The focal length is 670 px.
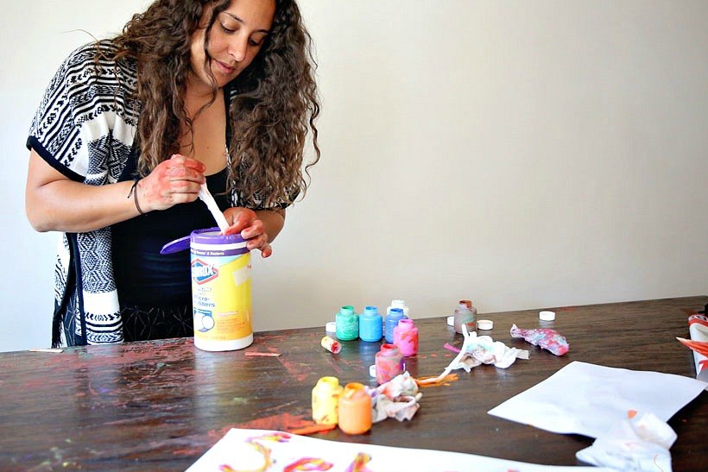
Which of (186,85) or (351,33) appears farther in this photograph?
(351,33)

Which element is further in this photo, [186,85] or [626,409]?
[186,85]

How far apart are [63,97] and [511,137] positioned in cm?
160

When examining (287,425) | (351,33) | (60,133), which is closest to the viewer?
(287,425)

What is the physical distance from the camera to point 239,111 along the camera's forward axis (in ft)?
5.17

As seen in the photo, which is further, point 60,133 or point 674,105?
point 674,105

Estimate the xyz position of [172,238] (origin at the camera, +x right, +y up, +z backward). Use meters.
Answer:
(-0.40, -0.01, -1.48)

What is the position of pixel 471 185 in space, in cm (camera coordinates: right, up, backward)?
(42, 18, -241)

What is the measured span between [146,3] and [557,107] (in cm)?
146

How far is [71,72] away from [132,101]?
130 millimetres

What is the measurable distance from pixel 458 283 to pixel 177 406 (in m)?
1.58

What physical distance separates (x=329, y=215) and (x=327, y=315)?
35 cm

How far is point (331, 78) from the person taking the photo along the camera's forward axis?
219 cm

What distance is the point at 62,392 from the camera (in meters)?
1.06

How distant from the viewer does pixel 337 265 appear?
7.53 ft

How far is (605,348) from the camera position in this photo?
52.3 inches

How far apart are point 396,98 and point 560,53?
651mm

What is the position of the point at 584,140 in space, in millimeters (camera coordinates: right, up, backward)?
(857, 356, -2505)

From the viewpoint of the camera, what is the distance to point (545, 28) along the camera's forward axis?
94.5 inches

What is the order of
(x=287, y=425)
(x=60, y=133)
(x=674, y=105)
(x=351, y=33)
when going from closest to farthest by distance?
(x=287, y=425), (x=60, y=133), (x=351, y=33), (x=674, y=105)

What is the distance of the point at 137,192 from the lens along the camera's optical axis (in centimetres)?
127

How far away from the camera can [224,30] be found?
55.7 inches

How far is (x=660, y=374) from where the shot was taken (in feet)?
3.86
